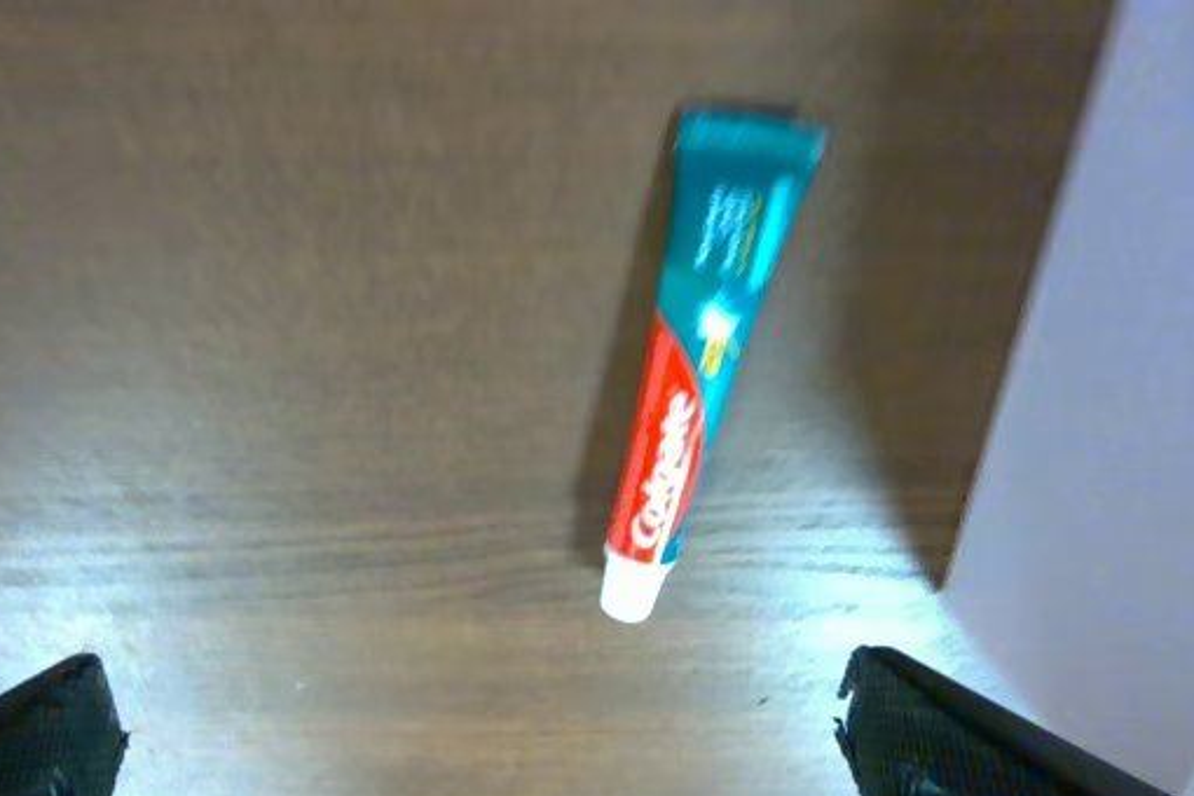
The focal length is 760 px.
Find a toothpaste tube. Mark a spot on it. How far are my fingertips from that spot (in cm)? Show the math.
Where the fingertips would meet: pixel (481, 693), depth ≈ 9.5 cm
Toothpaste tube: pixel (745, 153), depth ≈ 18.9 cm
Forward = object depth - fingertip depth = 18.9 - 9.5 = 9.4 cm
Right of the fingertips ≈ 6.5 cm
Down from the fingertips ≈ -10.1 cm
Distance = √(forward² + right² + down²) = √(9.4² + 6.5² + (-10.1)²) = 15.3 cm
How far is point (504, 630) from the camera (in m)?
0.26
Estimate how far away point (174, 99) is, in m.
0.19
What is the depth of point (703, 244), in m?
0.19
